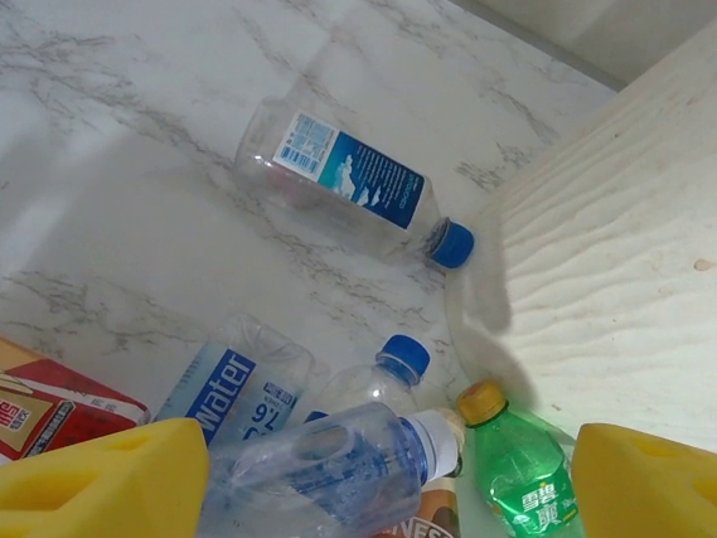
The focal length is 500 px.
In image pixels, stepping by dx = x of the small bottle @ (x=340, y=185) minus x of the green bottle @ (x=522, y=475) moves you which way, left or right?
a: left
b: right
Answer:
a
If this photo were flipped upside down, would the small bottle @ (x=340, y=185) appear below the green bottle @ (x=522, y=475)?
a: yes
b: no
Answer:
a
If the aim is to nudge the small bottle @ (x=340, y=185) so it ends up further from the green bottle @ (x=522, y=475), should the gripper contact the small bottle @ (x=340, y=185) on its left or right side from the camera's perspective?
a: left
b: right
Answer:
b
